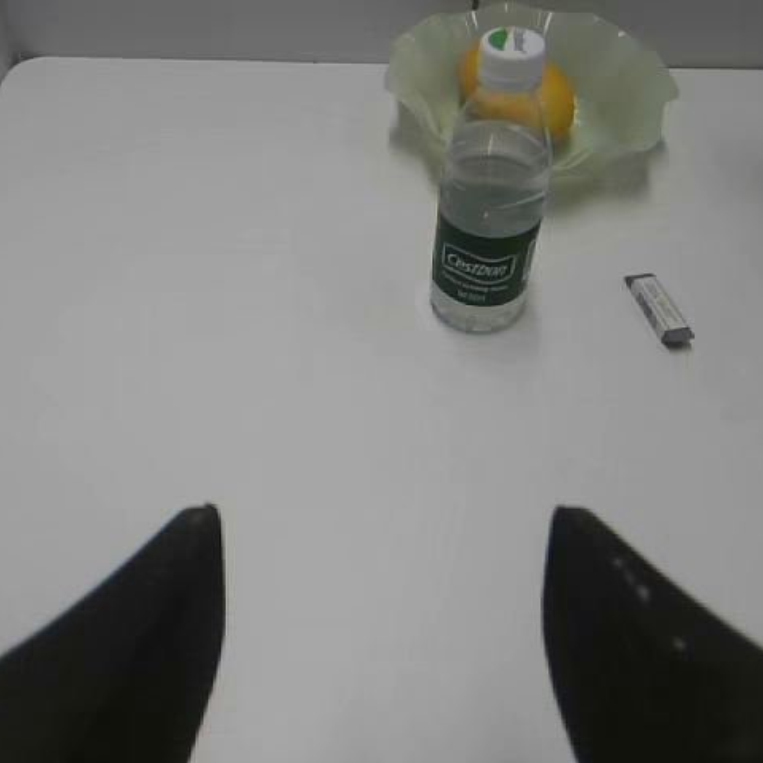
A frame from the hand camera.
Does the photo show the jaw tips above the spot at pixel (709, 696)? yes
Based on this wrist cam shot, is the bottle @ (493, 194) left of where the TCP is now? no
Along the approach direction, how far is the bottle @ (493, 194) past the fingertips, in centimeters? 30.9
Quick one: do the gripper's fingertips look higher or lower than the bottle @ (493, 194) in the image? lower
